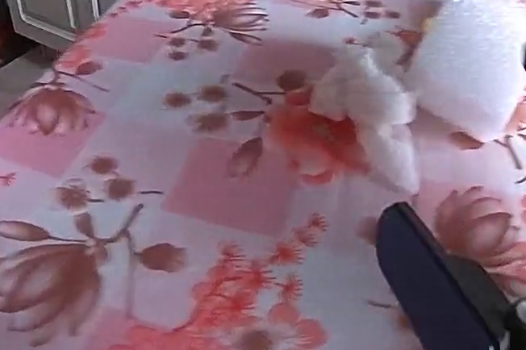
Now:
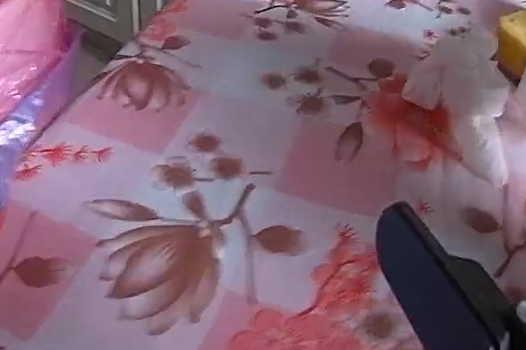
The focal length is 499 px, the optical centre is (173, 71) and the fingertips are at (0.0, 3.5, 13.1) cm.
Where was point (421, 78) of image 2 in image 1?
[324, 90]
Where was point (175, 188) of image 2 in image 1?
[69, 209]
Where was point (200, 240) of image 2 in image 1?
[85, 258]
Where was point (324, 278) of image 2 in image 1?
[203, 295]
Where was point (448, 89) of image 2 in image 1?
[350, 100]
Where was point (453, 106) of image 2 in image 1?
[358, 116]
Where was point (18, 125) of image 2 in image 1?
out of view
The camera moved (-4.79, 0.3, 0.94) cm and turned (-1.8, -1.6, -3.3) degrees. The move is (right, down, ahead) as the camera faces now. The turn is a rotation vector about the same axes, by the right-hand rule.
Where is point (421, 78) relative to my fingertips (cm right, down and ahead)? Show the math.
In image 1: (324, 90)
Lens distortion: too large to triangulate
Depth ≈ 25.4 cm
Right of the camera ≈ 13.8 cm
Down from the camera ≈ 0.4 cm
From the fingertips = (right, down, depth) − fingertips = (13.8, 0.4, 25.4) − (0.0, 3.5, 13.1) = (13.8, -3.1, 12.3) cm
Would the fingertips close on that exact spot? no
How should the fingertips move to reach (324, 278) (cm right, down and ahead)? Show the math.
In image 1: (203, 295)
Lens distortion: too large to triangulate
Depth ≈ 17.9 cm
Right of the camera ≈ 6.0 cm
Down from the camera ≈ 8.2 cm
From the fingertips = (right, down, depth) − fingertips = (6.0, 8.2, 17.9) − (0.0, 3.5, 13.1) = (6.0, 4.7, 4.8) cm
Would the fingertips close on that exact spot? no
